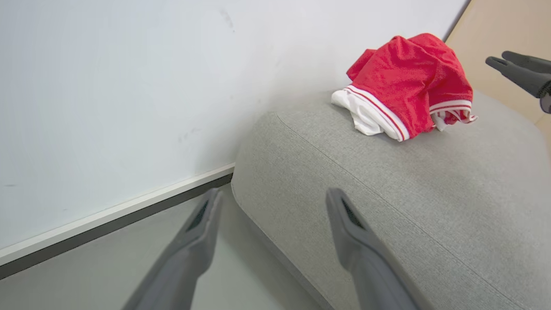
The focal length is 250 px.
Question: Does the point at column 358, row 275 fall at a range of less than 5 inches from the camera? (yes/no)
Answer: Yes

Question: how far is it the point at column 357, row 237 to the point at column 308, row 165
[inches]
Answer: Around 13.2 inches

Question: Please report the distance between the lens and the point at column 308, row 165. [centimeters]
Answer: Around 41.3 centimeters

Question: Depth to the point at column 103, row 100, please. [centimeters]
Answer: Around 37.7 centimeters

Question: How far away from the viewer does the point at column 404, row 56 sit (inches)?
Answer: Around 17.6 inches

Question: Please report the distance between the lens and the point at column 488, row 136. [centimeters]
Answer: Around 52.5 centimeters

